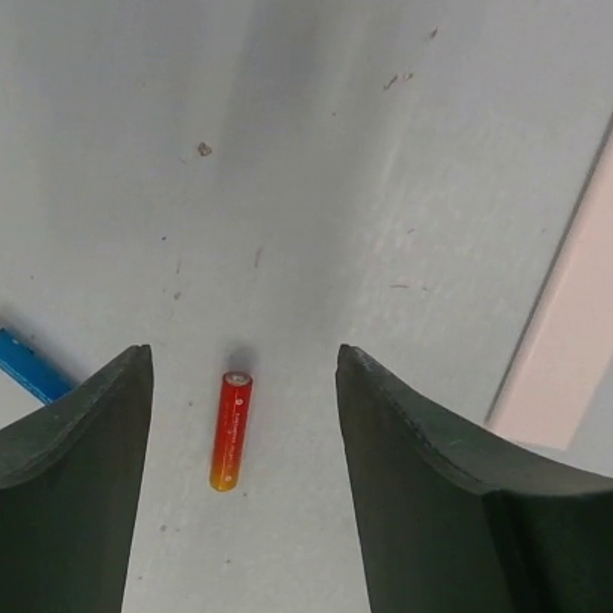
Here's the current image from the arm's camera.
Robot self-check: advance 40mm in gripper direction; still short of the blue battery @ (6, 349)?
Answer: Nope.
Ignoring left-right and up-down, how far ahead of the fingers along the gripper's axis is the red battery @ (236, 382)?
Answer: About 17mm along the axis.
For this frame, decide whether the end effector is aligned with the red battery @ (236, 382) to within 22mm.
Answer: Nope.
How far must I translate sideways so my jaws align with the blue battery @ (6, 349)?
Answer: About 79mm left.
